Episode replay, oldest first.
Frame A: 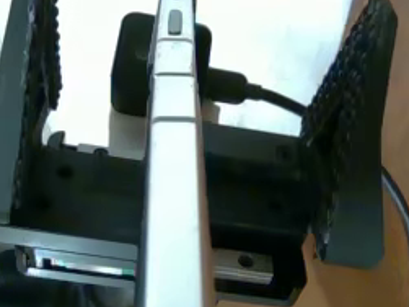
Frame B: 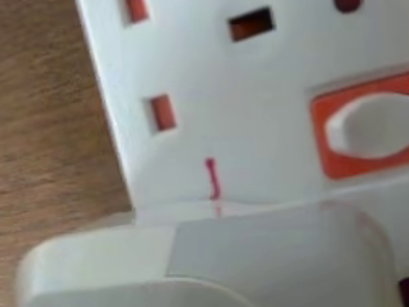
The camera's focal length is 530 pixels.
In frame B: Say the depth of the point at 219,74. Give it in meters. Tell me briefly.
It's roughly 0.101 m from the lens.
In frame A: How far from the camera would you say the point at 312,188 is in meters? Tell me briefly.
It's roughly 0.191 m from the lens.
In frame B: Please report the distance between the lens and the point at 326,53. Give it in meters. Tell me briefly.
Roughly 0.094 m from the viewpoint.
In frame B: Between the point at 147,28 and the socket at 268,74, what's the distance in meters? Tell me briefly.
Approximately 0.026 m.
